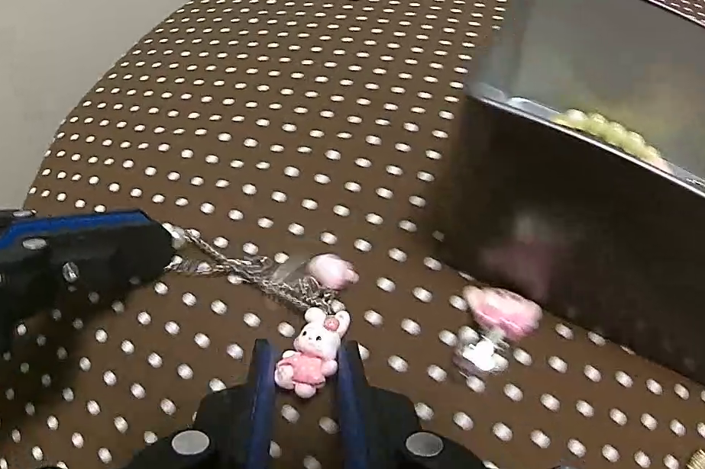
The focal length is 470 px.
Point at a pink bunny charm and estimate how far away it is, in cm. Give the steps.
Location: (302, 372)
Edge pixels: (293, 390), (337, 312)
Apparent span = √((337 − 293)² + (390 − 312)²) = 90 px
Physical span ≈ 2.6 cm
Depth = focal length × physical span ÷ apparent span = 470 × 2.6 ÷ 90 = 13.6 cm
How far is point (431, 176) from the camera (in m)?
0.168
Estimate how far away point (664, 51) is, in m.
0.122
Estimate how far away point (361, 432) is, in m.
0.082
